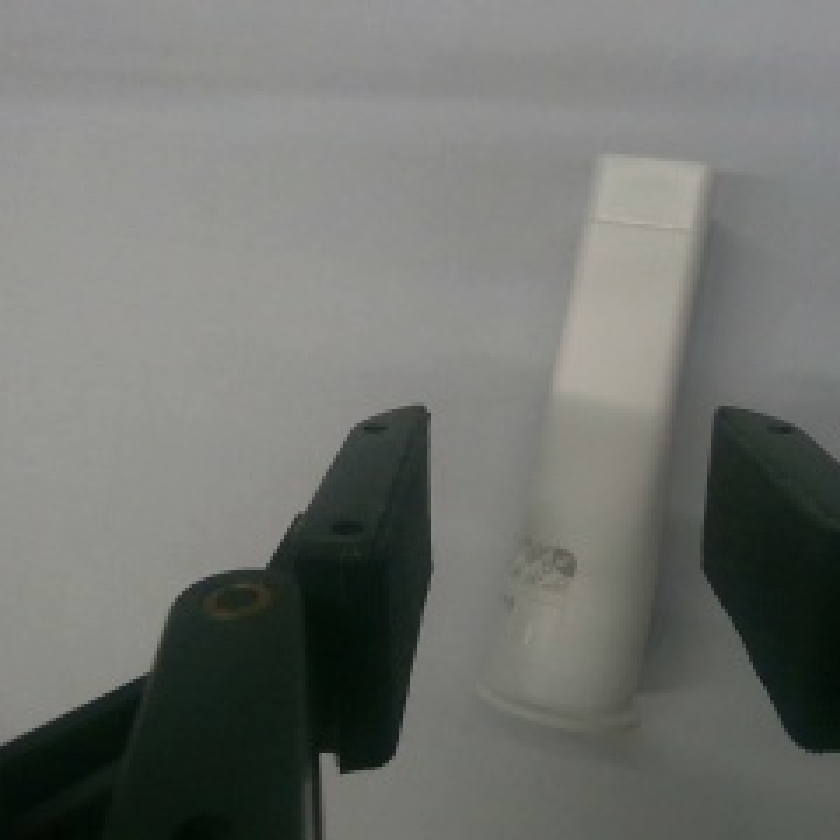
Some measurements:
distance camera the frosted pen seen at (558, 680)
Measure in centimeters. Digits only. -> 11
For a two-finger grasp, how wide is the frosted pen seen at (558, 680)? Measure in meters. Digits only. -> 0.02
